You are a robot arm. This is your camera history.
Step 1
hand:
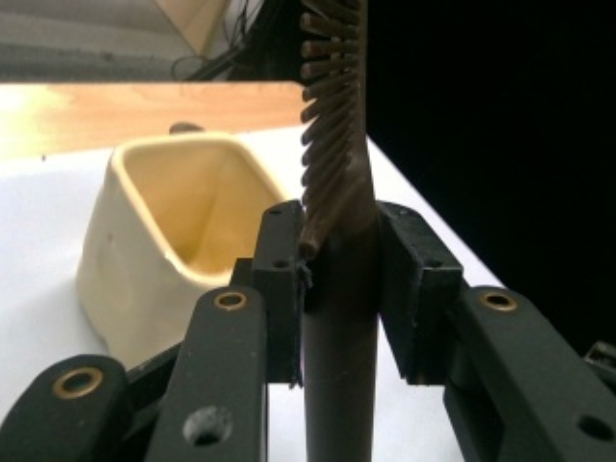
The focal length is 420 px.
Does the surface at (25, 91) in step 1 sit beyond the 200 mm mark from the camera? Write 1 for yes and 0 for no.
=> 1
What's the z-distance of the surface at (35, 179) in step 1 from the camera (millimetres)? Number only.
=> 274
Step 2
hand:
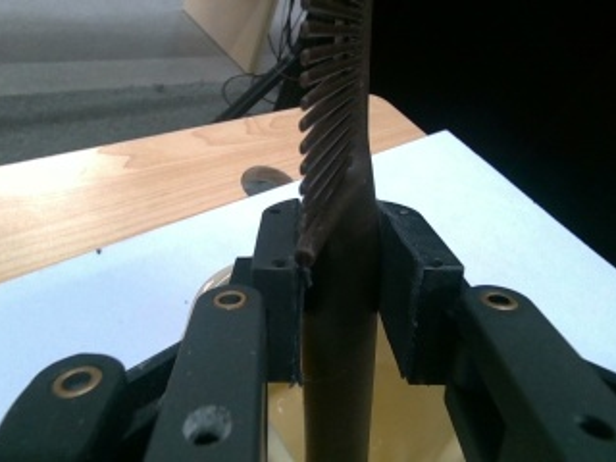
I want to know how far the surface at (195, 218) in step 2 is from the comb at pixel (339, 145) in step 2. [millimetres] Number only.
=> 195
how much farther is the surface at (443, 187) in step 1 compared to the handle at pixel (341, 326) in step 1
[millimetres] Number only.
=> 1114
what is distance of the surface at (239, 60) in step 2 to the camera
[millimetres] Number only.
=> 1789
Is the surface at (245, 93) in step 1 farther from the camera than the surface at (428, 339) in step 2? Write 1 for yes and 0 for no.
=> 1
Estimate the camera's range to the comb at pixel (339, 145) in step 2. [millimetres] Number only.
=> 90
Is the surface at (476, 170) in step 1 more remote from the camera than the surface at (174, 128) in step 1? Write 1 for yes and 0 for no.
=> 1
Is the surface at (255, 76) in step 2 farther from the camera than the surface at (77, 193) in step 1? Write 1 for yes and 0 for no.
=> 1
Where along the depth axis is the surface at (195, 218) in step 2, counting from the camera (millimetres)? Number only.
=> 268
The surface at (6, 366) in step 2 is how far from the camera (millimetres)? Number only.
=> 175
